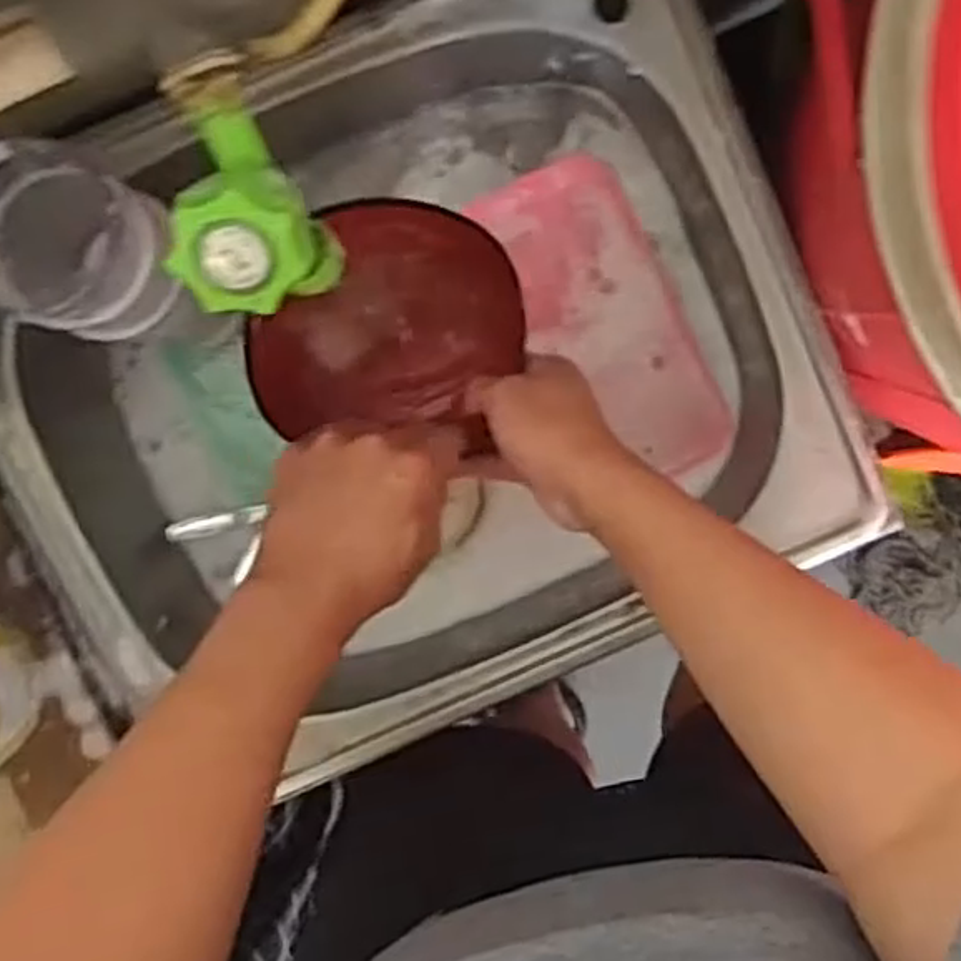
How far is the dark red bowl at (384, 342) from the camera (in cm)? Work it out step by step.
Opposite edges: (243, 326), (526, 326)
Actual size: about 16.3 cm
Size in pixels = 526 - 243 = 283 px
Focal length: about 1060 px
Distance = focal length * actual size / size in pixels = 1060 * 16.3 / 283 = 61.1 cm
